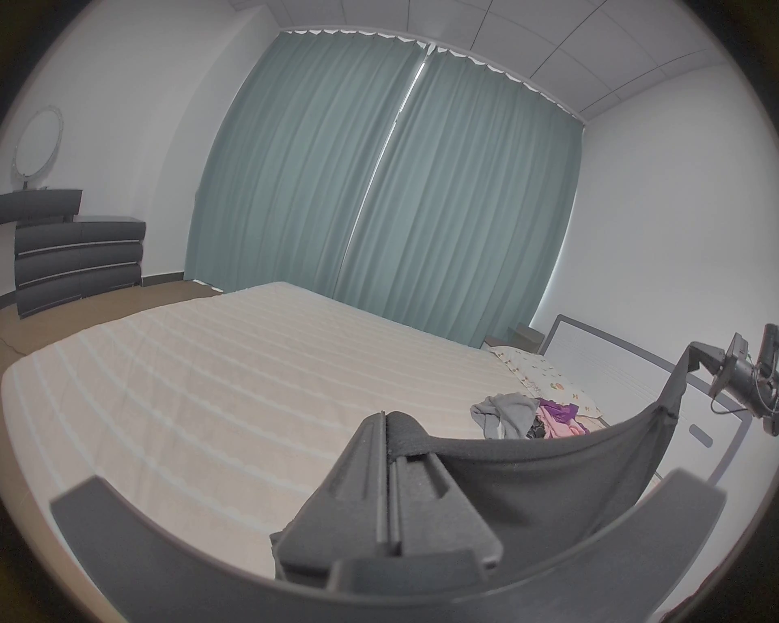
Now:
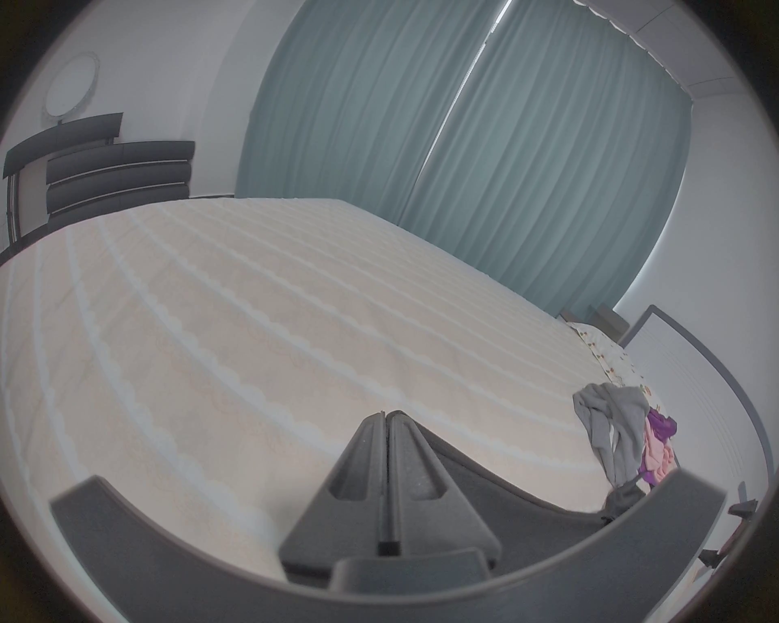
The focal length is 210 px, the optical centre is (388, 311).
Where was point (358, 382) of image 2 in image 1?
[317, 423]
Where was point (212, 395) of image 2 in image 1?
[252, 439]
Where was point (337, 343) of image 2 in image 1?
[303, 405]
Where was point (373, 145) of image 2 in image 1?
[305, 227]
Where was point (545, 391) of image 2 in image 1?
[442, 410]
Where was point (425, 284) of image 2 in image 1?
[353, 354]
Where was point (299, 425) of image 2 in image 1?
[295, 444]
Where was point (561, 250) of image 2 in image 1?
[472, 290]
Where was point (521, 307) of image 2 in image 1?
[439, 349]
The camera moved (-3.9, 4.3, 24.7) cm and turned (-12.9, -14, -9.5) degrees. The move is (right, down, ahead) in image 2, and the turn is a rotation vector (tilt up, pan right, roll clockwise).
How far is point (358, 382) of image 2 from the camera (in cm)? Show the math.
Same point in image 1: (317, 423)
Lens distortion: too large to triangulate
Depth by eye ~ 20.6 cm
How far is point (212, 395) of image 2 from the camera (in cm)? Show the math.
Same point in image 1: (252, 439)
Lens distortion: too large to triangulate
Depth by eye ~ 13.0 cm
